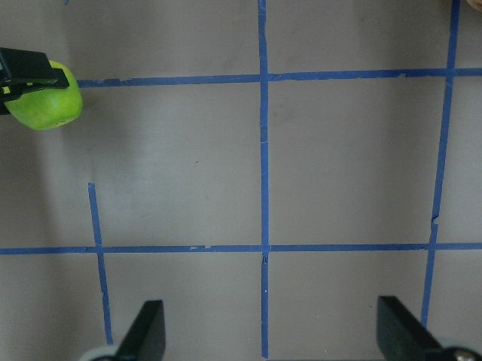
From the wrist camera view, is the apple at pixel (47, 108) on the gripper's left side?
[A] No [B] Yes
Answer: B
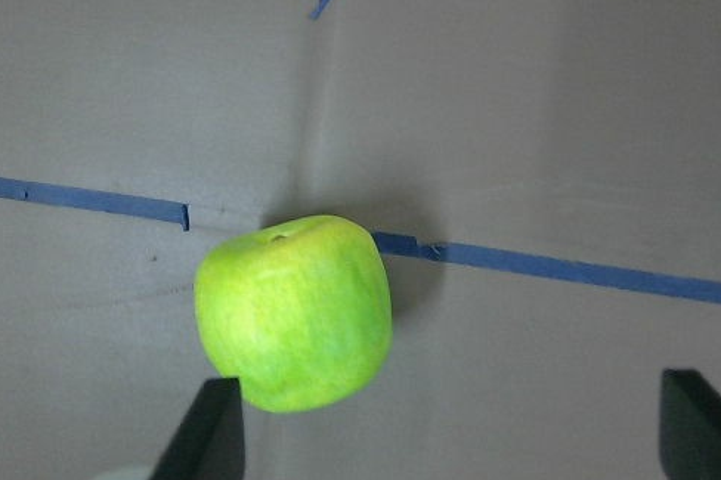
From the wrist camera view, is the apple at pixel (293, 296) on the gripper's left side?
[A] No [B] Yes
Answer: B
